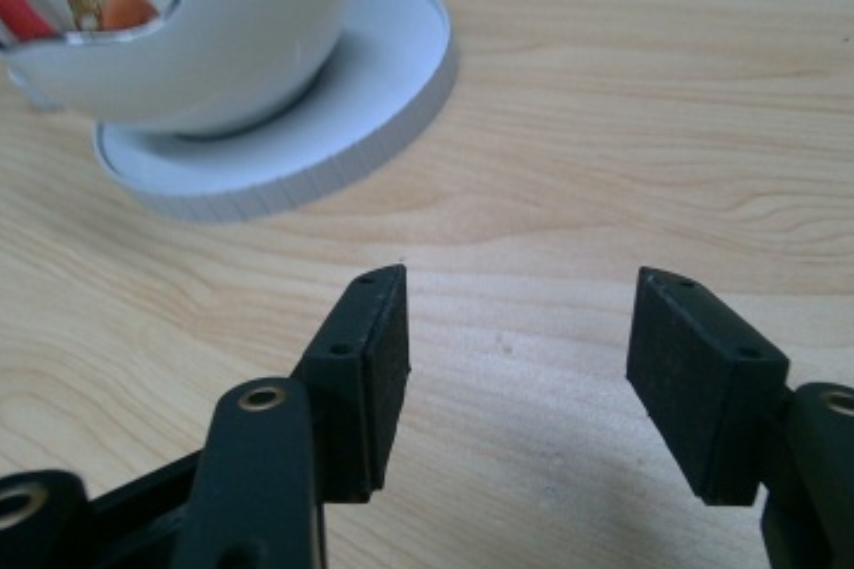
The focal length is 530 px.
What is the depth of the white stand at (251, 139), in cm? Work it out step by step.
Physical size: about 14.3 cm
Opposite edges: (136, 197), (451, 42)
Size in pixels = sqrt((451 - 136)^2 + (197 - 42)^2) = 351 px
Distance from the camera = focal length * physical size / size in pixels = 530 * 14.3 / 351 = 21.6 cm
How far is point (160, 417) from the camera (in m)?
0.16
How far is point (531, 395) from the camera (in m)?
0.14
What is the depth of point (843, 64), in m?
0.20
